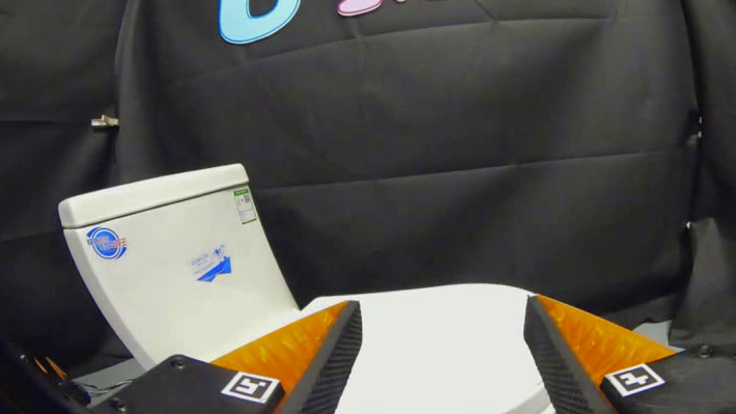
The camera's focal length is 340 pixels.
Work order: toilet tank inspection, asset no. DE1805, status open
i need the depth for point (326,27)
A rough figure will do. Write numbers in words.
twenty-nine inches
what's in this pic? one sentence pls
A white toilet stands in front of a black fabric backdrop, with the two orange and black fingers of a gripper in the foreground.
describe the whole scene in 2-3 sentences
A white toilet with stickers on its tank sits in front of creased black fabric. Two gripper fingers with orange sides and black ribbed pads reach in from the bottom, each with a black and white square marker by it. Parts of blue and pink shapes show at the top edge.
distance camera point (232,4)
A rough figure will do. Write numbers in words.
thirty-two inches
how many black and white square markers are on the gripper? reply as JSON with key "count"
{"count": 2}
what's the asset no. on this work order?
The asset number is DE1805.
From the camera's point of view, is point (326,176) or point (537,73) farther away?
point (326,176)
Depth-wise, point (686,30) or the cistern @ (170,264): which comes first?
the cistern @ (170,264)
